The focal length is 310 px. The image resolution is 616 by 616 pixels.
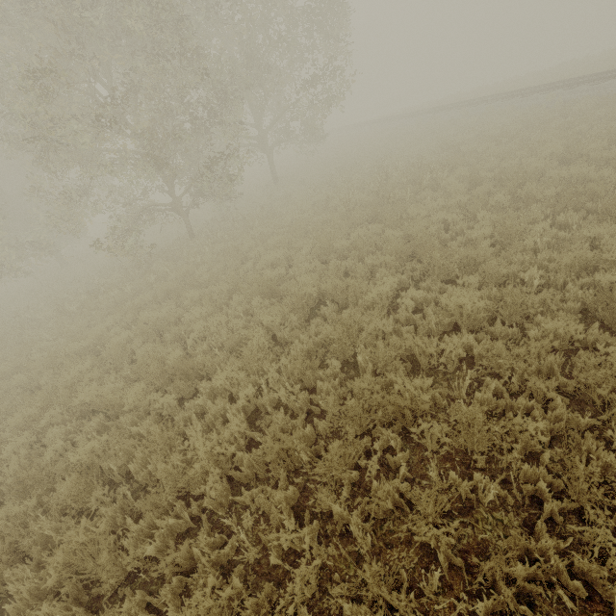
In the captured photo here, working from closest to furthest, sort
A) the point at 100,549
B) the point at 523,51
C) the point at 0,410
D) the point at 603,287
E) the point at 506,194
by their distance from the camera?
the point at 100,549 < the point at 603,287 < the point at 0,410 < the point at 506,194 < the point at 523,51

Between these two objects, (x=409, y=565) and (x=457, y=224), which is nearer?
(x=409, y=565)

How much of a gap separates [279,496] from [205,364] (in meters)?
3.22

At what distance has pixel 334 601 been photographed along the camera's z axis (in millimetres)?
2830

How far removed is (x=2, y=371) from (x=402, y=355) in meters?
10.9

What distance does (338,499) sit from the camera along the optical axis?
370 cm

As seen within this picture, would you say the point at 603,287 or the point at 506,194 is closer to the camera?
the point at 603,287

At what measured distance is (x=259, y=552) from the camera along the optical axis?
3486 mm

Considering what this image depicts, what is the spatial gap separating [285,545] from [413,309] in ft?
14.7

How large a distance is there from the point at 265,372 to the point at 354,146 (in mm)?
23890

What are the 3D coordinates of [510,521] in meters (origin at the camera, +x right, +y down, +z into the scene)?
(2.00, 2.11, 3.04)

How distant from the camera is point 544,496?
3055 mm

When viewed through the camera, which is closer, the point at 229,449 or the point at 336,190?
the point at 229,449

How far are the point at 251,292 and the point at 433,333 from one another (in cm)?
486

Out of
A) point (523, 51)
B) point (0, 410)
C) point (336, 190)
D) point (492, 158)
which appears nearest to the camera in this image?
point (0, 410)

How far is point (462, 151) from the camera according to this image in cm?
1416

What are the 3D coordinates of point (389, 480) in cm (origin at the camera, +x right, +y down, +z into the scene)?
(97, 206, 368)

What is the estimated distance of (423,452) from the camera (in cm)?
384

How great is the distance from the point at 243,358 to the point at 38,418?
15.3ft

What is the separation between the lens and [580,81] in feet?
51.8

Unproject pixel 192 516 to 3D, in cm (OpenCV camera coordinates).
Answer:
(-153, 275, 407)

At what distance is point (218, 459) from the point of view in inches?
171
